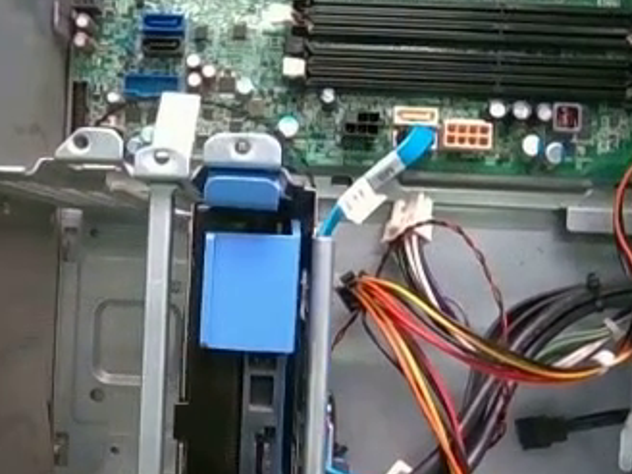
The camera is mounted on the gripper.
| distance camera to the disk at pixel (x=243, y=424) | 0.172 m |
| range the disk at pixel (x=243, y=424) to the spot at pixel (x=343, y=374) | 0.156 m |
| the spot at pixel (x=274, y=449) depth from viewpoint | 0.174 m |
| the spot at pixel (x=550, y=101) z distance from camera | 0.315 m |
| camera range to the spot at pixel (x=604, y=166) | 0.319 m |
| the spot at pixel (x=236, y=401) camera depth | 0.172 m |
